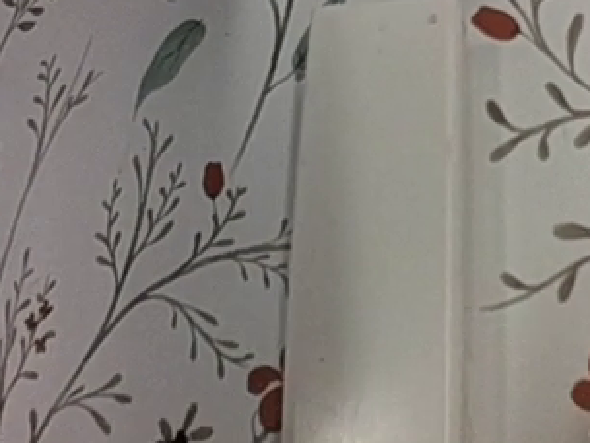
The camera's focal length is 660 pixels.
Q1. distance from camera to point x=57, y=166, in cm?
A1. In this image, the depth of point x=57, y=166 is roughly 16.2 centimeters.

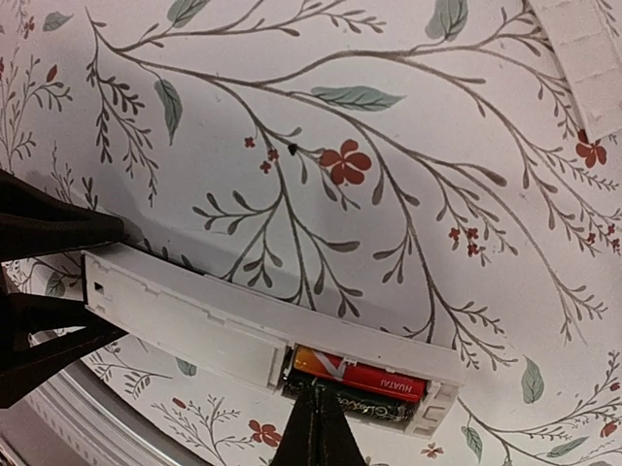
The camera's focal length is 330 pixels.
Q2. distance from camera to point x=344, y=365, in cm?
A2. In this image, the depth of point x=344, y=365 is roughly 9.7 centimeters.

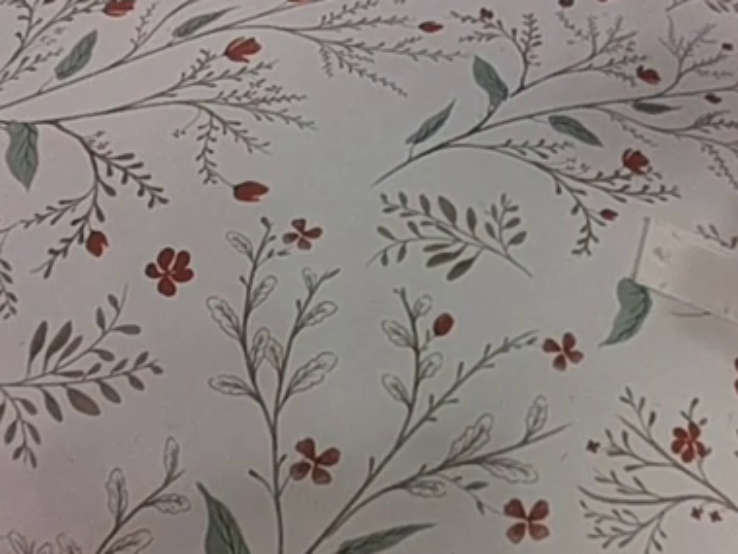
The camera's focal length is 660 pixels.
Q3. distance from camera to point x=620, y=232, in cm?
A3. In this image, the depth of point x=620, y=232 is roughly 22.1 centimeters.

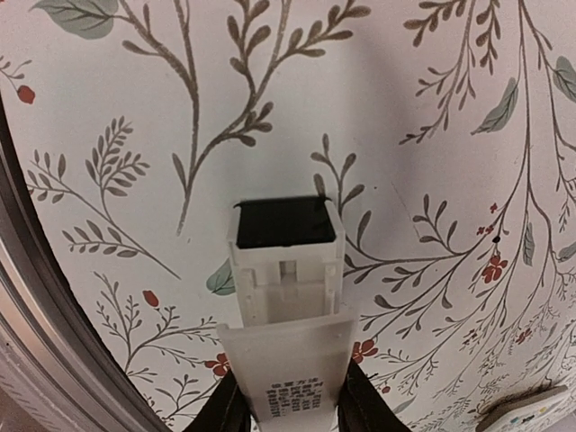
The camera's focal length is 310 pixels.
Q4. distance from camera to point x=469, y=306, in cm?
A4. In this image, the depth of point x=469, y=306 is roughly 12.6 centimeters.

